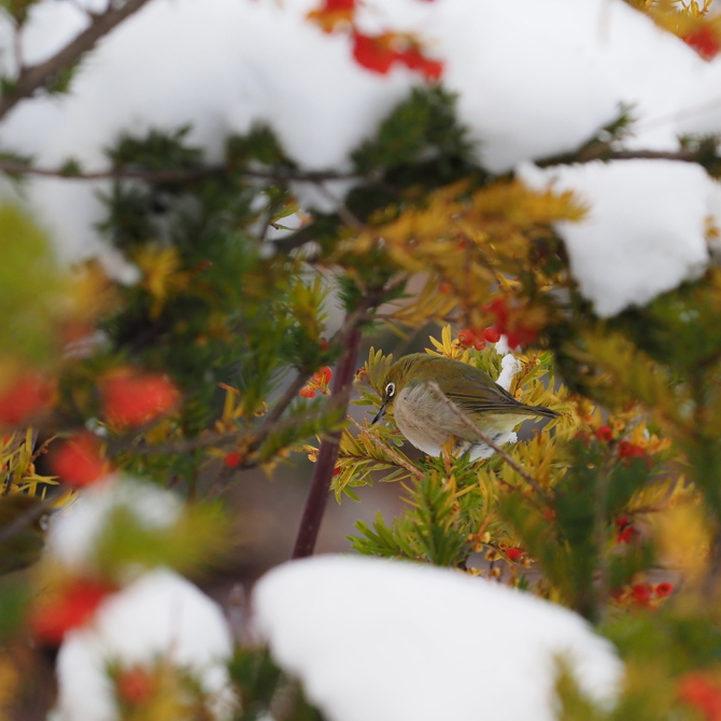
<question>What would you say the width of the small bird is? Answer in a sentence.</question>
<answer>To fit around the small bird, the fingers should spread 0.055m.</answer>
